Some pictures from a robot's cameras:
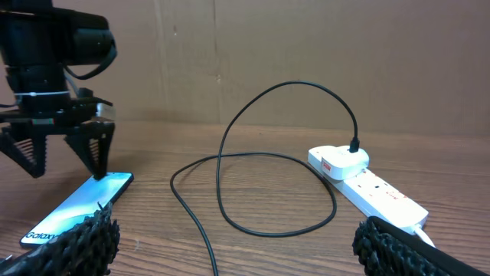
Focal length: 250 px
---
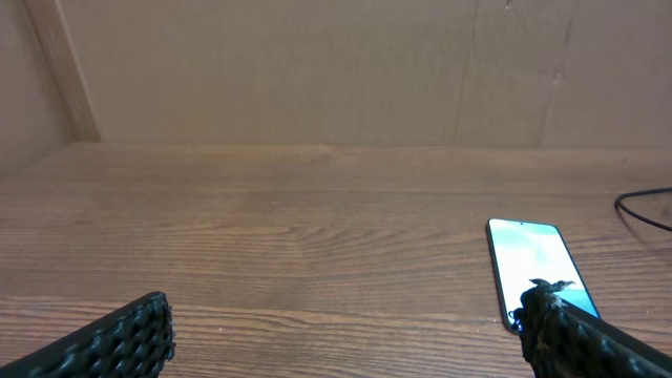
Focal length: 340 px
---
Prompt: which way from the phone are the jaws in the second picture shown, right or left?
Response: left

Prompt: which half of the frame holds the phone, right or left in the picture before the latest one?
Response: left

